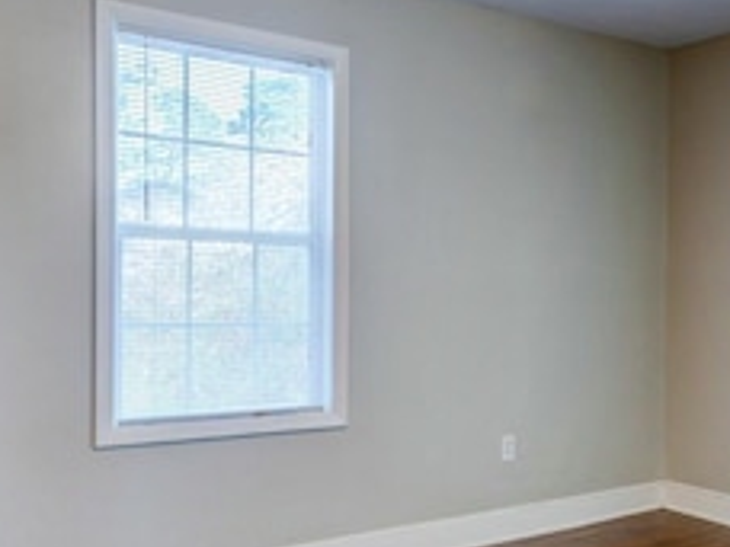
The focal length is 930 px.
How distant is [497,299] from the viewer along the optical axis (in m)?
4.43

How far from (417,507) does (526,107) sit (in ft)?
6.46

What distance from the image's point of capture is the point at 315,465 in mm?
3936

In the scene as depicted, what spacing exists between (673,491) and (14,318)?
3.35 m

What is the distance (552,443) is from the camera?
4.57 m

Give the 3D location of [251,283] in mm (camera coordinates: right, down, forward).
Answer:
(-422, 45, 3869)

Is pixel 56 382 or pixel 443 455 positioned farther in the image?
pixel 443 455

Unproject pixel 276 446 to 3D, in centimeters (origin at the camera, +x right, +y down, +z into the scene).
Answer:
(-33, 70, 386)

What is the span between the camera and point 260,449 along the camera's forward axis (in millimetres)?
3822

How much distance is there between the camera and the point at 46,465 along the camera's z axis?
344 centimetres

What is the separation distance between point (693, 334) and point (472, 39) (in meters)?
1.92

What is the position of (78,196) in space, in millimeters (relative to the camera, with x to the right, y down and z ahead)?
(-961, -260, 3498)

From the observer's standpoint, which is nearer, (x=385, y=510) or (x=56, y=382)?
(x=56, y=382)

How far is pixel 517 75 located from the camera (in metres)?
4.49

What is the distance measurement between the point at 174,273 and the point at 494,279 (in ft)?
4.91

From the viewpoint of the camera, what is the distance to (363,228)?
4067mm

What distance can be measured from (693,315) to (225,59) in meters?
2.67

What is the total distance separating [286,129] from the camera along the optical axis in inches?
156

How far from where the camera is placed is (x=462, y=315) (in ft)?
14.2

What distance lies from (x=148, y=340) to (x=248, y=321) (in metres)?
0.39
